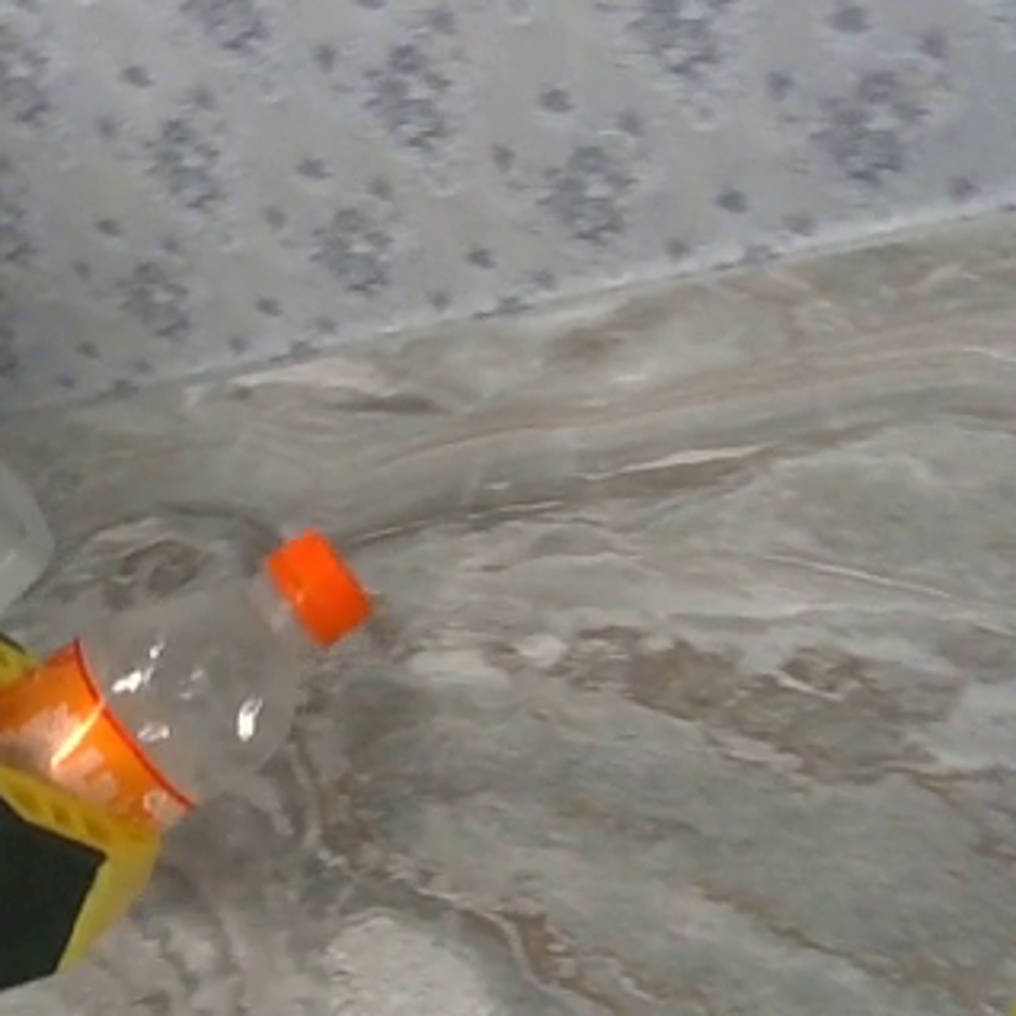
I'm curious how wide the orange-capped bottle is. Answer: approx. 2.0 inches
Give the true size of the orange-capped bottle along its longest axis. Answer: approx. 3.6 inches
